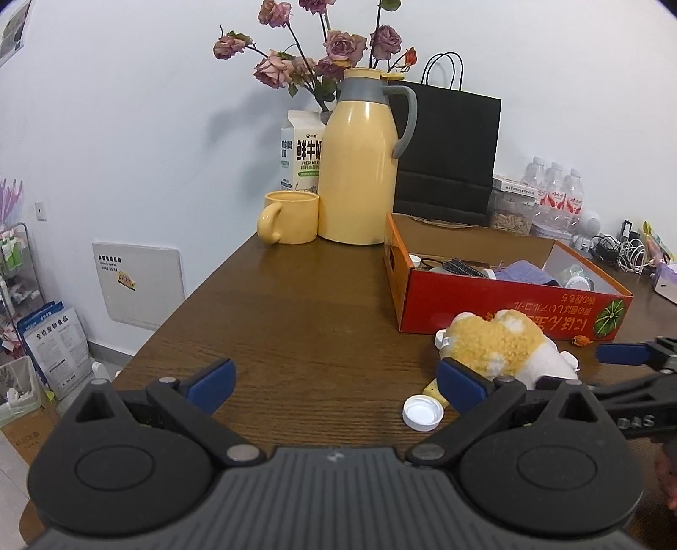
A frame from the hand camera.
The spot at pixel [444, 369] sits 13 cm from the camera.
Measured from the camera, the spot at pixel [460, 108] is 55 cm away.
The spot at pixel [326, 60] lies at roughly 46 cm from the camera.
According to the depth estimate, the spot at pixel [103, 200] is 84 cm from the camera.
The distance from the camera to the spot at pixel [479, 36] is 54 cm.
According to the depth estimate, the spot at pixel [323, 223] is 55 cm from the camera.
